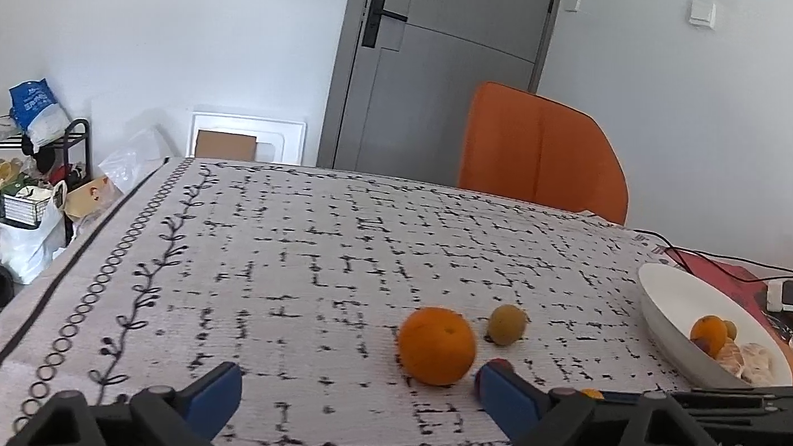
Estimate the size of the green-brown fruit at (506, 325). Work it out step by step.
Physical size ≈ 2.8 cm
Edges: (500, 346), (513, 305)
Size in pixels = sqrt((513 - 500)^2 + (346 - 305)^2) = 43 px
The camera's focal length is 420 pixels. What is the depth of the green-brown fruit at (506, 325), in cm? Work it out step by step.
Distance = focal length * physical size / size in pixels = 420 * 2.8 / 43 = 27.3 cm
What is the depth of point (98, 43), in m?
1.271
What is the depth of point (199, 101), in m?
1.499
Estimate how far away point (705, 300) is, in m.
0.350
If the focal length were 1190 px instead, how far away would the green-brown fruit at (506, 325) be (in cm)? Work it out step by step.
Distance = focal length * physical size / size in pixels = 1190 * 2.8 / 43 = 77.5 cm
